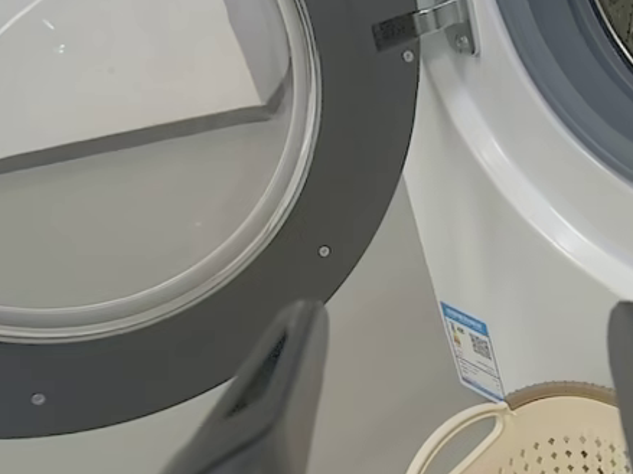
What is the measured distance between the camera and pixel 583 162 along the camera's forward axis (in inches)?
17.31

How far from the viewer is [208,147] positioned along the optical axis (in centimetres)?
43.5

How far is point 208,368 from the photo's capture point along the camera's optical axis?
480 mm

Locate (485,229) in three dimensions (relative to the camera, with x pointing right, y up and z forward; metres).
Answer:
(0.130, 0.005, 0.536)

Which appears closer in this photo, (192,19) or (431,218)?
(192,19)

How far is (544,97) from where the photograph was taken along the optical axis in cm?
43.8

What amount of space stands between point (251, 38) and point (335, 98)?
0.209 feet

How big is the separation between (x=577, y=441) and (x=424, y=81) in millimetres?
292

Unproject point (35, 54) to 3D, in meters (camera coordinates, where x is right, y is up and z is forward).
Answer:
(-0.141, 0.094, 0.387)

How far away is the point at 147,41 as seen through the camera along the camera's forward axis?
15.82 inches

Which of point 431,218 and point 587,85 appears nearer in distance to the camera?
point 587,85

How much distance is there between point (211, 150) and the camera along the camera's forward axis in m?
0.436

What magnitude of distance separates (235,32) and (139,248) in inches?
5.46

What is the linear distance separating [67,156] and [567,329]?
0.356 meters

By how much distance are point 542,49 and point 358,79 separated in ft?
0.387

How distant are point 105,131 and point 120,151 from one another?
1.4 centimetres

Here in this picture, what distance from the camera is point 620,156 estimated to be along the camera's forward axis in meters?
0.415

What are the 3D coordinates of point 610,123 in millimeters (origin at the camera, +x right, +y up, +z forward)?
(182, 71, 416)

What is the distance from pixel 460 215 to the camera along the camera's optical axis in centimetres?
55.3

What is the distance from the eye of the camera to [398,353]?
0.802m
